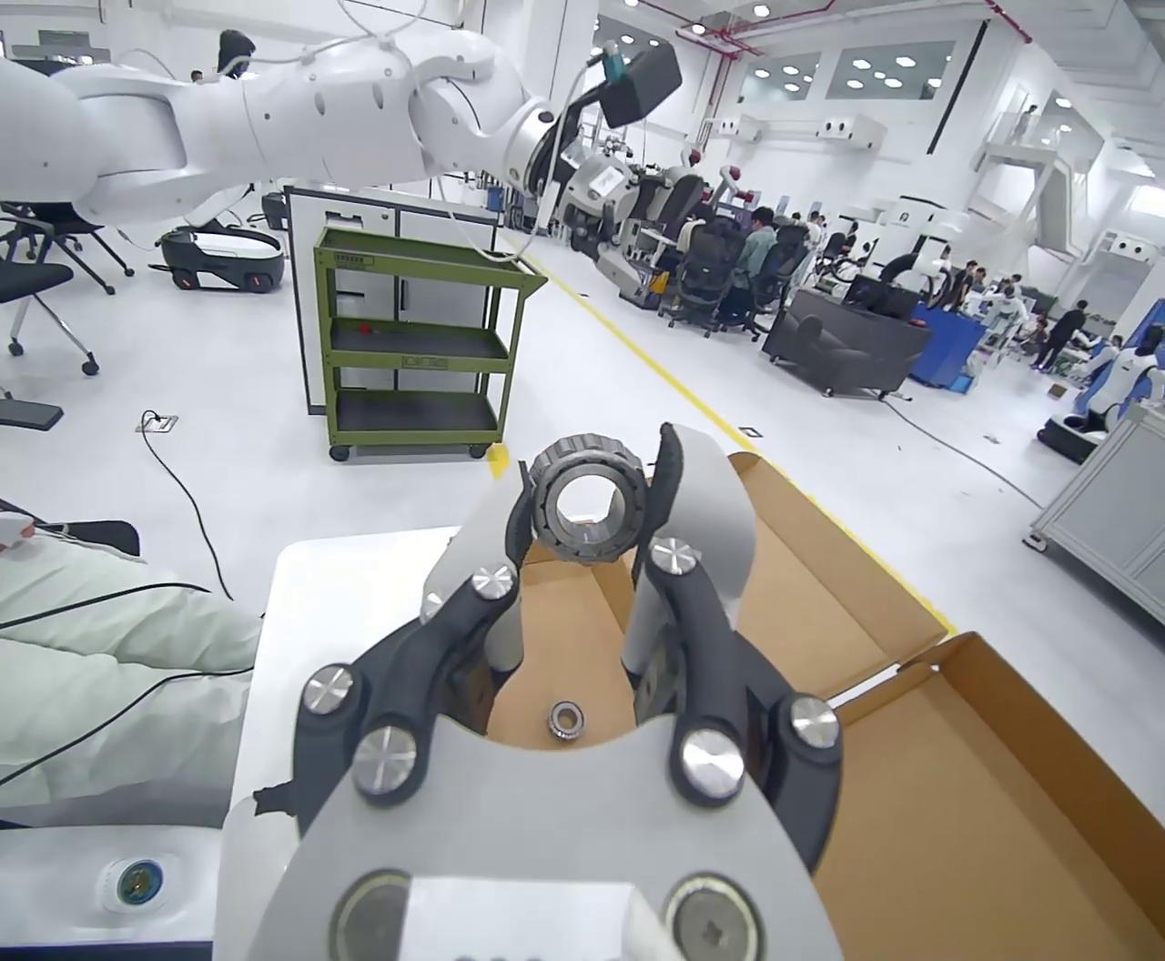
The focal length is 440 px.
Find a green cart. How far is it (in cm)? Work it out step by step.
Pixel: (361, 419)
Endpoints: (429, 242), (435, 444)
Size in pixels = √((435 − 429)² + (444 − 242)²) = 202 px
True size ≈ 69.2 cm
Depth = focal length × true size ÷ size in pixels = 440 × 69.2 ÷ 202 = 150.7 cm
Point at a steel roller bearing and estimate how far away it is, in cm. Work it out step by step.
Pixel: (584, 455)
Endpoints: (586, 434), (593, 563)
Size in pixels = √((593 − 586)² + (563 − 434)²) = 129 px
True size ≈ 3.7 cm
Depth = focal length × true size ÷ size in pixels = 440 × 3.7 ÷ 129 = 12.6 cm
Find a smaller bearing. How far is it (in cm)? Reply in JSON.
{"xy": [568, 722], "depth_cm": 45.3}
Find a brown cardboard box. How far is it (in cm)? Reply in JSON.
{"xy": [985, 835], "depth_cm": 27.2}
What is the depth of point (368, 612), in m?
0.52
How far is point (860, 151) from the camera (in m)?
4.51
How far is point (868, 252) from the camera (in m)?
2.49
